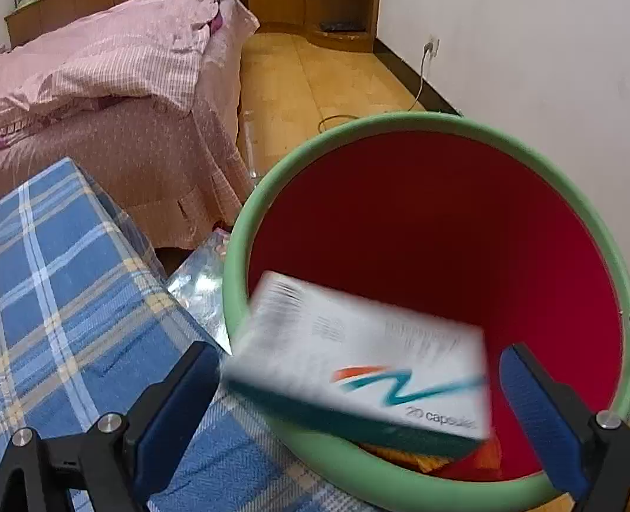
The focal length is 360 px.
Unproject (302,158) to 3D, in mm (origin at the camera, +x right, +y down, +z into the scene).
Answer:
(-8, -58, 210)

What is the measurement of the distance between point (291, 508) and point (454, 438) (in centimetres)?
6.8

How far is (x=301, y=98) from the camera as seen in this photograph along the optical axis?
5.312ft

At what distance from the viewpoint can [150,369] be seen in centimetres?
15.6

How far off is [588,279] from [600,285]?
0.013 meters

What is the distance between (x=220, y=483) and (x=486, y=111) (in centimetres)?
127.7

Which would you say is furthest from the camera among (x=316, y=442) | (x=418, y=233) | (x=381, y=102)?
(x=381, y=102)

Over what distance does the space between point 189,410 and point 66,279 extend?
164 millimetres

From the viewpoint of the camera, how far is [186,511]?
0.113 metres

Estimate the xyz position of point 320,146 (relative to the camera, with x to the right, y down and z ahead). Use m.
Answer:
(0.002, -0.067, 0.217)

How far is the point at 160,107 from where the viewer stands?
601mm

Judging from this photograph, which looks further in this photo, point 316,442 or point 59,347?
point 59,347

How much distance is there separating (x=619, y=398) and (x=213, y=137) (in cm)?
73.7

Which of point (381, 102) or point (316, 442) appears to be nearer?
point (316, 442)

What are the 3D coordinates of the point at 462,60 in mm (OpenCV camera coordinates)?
(539, -742, 1144)

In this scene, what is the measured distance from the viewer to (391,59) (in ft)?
5.997

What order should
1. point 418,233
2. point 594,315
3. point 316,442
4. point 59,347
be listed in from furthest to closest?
point 418,233, point 594,315, point 59,347, point 316,442

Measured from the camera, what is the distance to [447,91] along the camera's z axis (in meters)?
1.311

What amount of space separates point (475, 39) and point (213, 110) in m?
0.968

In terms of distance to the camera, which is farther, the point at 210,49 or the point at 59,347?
the point at 210,49

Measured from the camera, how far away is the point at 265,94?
1.669 metres

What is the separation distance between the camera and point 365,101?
1.586 m

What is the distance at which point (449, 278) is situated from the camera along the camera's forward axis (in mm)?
326
